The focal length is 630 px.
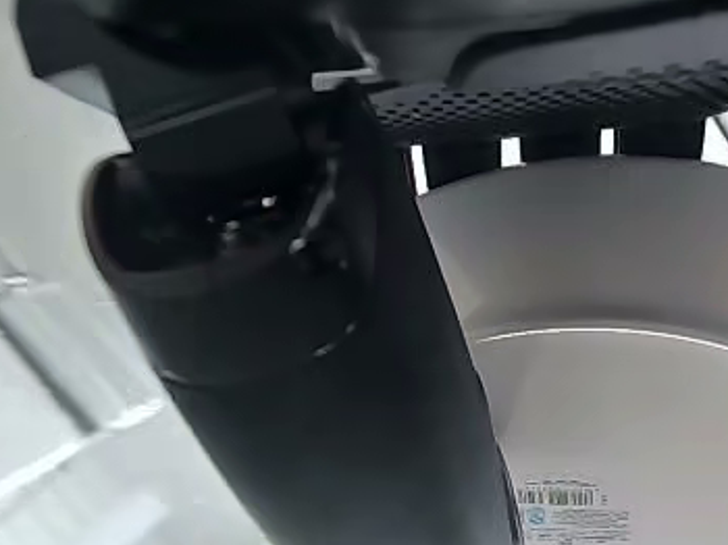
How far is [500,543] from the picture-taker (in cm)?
7.3

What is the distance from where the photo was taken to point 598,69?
2.42 inches

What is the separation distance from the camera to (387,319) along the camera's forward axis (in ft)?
0.186

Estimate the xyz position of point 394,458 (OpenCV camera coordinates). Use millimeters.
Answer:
(3, 19, 62)

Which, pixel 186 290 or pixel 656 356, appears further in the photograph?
pixel 656 356

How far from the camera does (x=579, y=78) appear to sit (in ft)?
0.206

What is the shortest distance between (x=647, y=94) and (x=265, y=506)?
0.085 metres

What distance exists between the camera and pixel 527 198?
0.437 feet

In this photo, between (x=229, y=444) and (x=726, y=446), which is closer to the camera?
(x=229, y=444)

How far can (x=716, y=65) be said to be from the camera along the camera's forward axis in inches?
2.44

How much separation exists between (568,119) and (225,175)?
90 mm

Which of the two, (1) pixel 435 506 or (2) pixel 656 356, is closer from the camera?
(1) pixel 435 506

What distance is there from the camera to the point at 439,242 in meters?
0.137

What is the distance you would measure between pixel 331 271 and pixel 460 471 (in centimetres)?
2.8

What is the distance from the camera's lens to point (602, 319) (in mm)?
118

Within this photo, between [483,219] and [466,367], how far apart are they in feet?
0.245

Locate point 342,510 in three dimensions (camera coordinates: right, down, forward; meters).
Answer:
(-0.002, 0.025, 0.065)

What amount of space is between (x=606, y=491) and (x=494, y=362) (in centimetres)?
4.8

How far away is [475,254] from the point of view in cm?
13.3

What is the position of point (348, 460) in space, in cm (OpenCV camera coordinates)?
(-0.2, 1.9, 6.2)

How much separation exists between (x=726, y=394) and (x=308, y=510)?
0.307 feet
